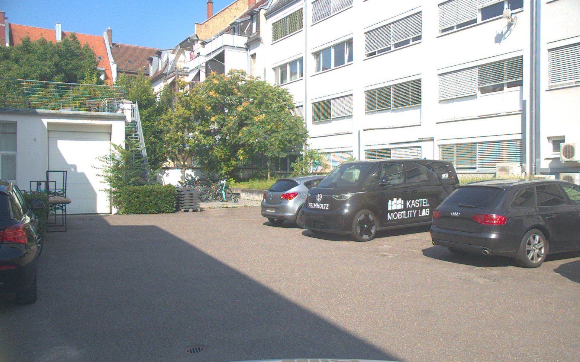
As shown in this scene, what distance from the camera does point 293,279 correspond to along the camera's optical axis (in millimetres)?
7392

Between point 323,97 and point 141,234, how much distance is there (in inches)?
769

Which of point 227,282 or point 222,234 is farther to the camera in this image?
point 222,234

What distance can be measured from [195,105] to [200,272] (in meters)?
21.4

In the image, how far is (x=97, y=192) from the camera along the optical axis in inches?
828

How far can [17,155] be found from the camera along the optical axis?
19407 mm

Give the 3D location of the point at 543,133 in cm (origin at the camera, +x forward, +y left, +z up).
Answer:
(1807, -922, 157)

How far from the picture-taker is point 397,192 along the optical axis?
1218 centimetres

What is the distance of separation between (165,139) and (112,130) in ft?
22.5

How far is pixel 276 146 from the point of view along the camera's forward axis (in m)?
27.4

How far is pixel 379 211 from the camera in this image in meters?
11.8

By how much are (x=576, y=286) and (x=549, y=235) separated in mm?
1813

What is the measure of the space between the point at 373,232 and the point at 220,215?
8.70 meters

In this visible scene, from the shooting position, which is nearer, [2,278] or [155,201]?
[2,278]

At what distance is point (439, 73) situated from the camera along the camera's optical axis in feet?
73.2

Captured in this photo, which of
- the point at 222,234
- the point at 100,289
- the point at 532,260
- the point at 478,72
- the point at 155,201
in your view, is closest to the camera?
the point at 100,289

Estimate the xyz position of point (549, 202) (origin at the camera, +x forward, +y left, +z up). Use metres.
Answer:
(9.05, -4.72, -0.43)

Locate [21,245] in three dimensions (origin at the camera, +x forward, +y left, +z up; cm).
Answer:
(522, 292, -69)

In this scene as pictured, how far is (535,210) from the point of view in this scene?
8.21m

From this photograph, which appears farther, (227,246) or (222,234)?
(222,234)

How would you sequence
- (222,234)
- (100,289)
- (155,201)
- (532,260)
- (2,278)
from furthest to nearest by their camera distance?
(155,201), (222,234), (532,260), (100,289), (2,278)

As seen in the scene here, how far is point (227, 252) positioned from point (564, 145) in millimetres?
13087

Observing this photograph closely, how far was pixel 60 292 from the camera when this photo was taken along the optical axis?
21.2 ft
